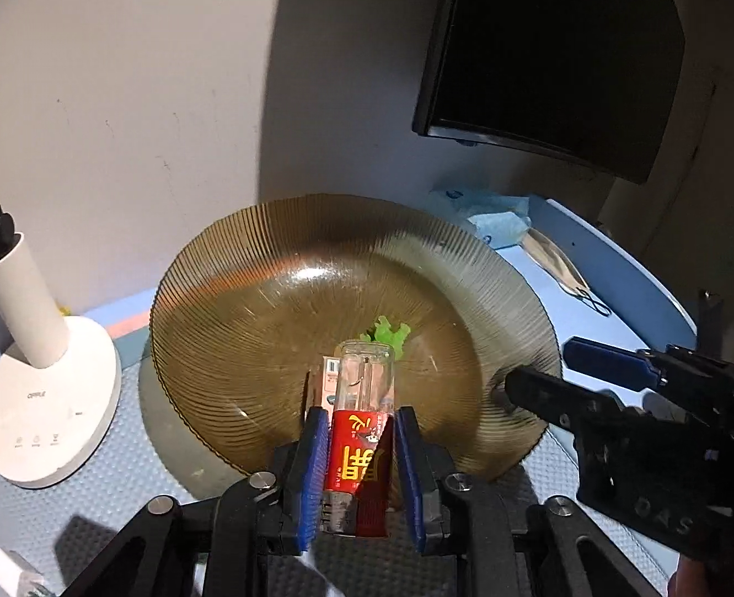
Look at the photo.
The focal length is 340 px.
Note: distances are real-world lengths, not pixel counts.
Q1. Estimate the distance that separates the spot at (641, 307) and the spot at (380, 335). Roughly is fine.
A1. 16 inches.

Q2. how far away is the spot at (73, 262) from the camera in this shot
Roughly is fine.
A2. 8 inches.

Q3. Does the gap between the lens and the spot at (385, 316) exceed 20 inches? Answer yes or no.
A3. No.

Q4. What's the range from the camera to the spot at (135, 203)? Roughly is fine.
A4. 9 inches.

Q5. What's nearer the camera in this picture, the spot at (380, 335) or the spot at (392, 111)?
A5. The spot at (380, 335).

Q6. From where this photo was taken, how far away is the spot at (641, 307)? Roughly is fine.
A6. 15 inches.

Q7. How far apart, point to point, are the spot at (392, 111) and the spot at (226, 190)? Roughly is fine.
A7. 7 inches.

